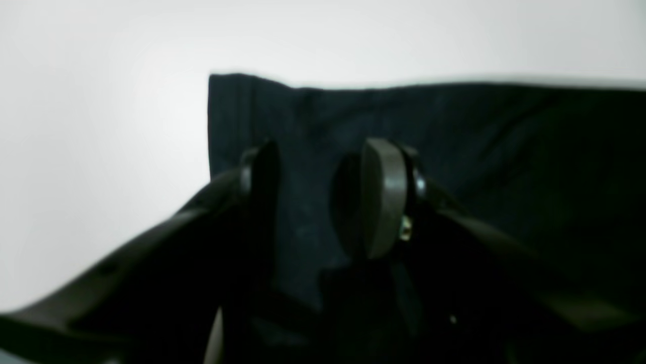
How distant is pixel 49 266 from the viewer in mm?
106

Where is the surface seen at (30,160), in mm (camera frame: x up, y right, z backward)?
(10, -121, -109)

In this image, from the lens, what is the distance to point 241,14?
0.456ft

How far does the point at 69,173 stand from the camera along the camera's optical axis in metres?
0.112

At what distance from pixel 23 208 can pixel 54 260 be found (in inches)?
0.94

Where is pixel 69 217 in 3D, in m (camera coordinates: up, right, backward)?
(-0.013, -0.105, -0.110)

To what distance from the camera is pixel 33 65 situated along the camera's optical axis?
11.6cm

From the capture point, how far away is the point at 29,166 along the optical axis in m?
0.108

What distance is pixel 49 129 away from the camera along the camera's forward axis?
0.113 m

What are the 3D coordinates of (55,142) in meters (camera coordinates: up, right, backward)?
(0.018, -0.114, -0.112)

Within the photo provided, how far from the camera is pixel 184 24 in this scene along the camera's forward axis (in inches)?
5.23

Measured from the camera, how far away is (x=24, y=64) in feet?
0.378

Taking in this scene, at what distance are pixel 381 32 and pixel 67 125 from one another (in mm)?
156

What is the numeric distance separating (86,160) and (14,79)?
0.046 metres

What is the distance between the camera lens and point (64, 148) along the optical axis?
0.113 metres
